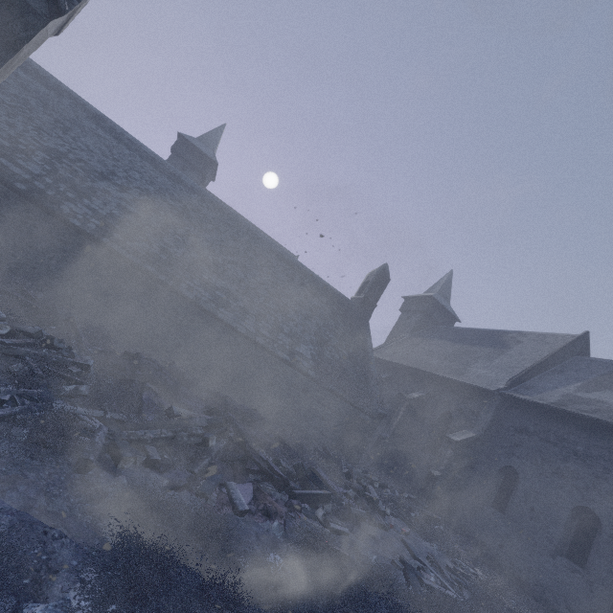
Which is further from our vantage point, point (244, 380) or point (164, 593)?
point (244, 380)

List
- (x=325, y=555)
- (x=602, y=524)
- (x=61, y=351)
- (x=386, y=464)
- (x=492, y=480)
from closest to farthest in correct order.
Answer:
(x=325, y=555)
(x=61, y=351)
(x=602, y=524)
(x=492, y=480)
(x=386, y=464)

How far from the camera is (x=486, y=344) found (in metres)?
21.6

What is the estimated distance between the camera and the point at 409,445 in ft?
60.3

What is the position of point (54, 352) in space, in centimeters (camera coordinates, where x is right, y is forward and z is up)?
(-512, 622, -94)

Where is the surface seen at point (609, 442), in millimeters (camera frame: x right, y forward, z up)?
(11382, 11508, -5125)

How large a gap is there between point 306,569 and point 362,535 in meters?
4.18

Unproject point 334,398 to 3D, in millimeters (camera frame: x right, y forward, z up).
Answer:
(1407, 15258, -4601)

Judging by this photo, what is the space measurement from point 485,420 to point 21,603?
17.6 meters

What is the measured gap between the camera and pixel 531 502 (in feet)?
40.7

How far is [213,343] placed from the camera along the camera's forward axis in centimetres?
1335

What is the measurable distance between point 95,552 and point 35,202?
501 inches

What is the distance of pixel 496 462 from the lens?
1431 centimetres

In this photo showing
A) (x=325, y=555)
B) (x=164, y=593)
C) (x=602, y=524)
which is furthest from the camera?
(x=602, y=524)

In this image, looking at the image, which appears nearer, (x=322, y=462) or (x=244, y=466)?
(x=244, y=466)

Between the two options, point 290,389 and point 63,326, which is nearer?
point 63,326

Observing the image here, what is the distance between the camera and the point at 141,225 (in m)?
13.8

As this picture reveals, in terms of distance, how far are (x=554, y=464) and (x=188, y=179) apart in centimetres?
2349

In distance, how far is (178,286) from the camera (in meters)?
12.9

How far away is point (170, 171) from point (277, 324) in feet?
38.3

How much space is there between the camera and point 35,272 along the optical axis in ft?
37.1

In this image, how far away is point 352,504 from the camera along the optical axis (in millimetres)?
9516

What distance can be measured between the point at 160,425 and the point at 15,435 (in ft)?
7.88
